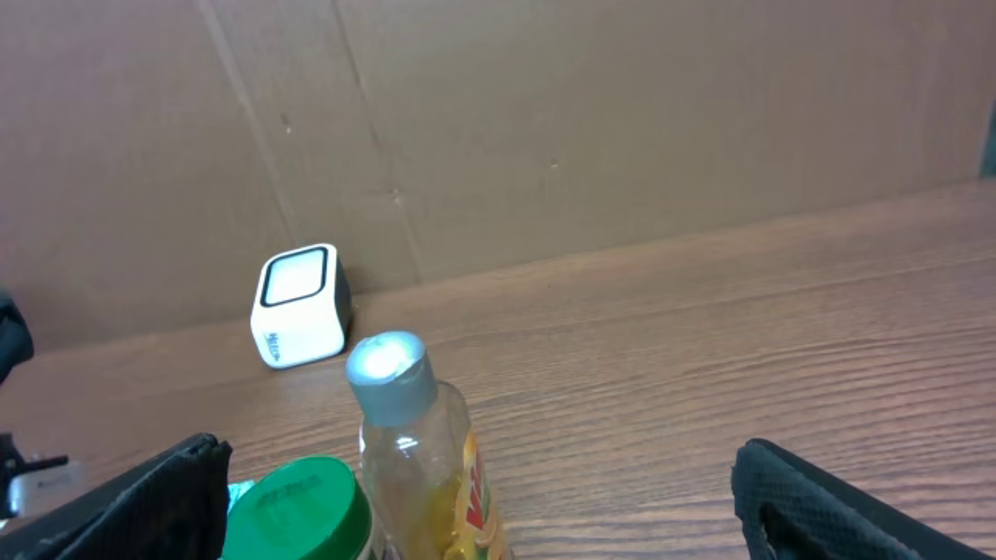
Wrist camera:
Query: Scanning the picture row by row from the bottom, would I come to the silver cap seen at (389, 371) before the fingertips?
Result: No.
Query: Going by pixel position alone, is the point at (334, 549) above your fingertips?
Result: No.
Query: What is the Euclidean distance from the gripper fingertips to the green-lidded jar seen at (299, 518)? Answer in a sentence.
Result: The gap is 18.2 centimetres.
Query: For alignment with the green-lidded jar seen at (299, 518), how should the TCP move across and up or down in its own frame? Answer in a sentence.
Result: Aligning the claw with the green-lidded jar seen at (299, 518) in the tool frame takes 9.1 centimetres to the left and 12.8 centimetres down.
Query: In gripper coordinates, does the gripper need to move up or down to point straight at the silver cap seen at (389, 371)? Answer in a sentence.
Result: For pointing at the silver cap seen at (389, 371), the required vertical shift in the gripper's frame is down.
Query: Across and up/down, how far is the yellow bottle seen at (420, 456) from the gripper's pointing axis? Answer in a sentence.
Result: The alignment correction needed for the yellow bottle seen at (420, 456) in the gripper frame is 2.8 centimetres to the left and 7.1 centimetres down.
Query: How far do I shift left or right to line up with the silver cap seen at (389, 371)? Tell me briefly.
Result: 3.8 centimetres to the left, roughly.
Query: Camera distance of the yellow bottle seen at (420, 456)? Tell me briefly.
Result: Around 19.3 centimetres.
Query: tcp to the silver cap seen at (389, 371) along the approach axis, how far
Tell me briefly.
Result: Roughly 8.0 centimetres.
